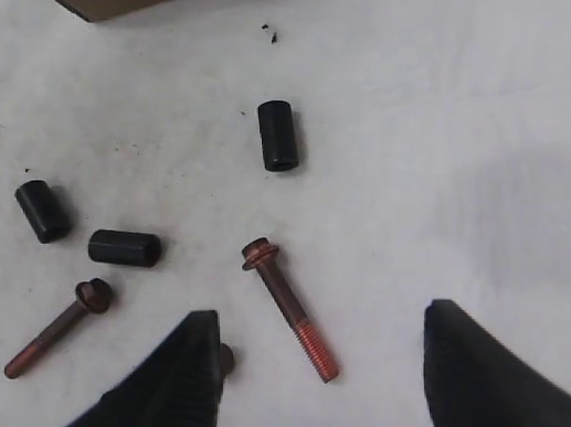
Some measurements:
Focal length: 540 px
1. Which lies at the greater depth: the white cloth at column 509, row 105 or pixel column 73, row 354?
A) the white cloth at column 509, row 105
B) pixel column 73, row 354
B) pixel column 73, row 354
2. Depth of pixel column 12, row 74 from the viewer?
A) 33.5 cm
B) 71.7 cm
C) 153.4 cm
A) 33.5 cm
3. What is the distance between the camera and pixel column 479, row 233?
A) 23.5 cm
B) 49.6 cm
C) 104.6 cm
A) 23.5 cm
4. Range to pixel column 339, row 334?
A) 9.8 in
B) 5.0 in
A) 9.8 in
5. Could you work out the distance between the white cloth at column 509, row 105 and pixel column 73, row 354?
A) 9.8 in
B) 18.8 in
A) 9.8 in
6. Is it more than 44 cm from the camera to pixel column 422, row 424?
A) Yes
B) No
B) No
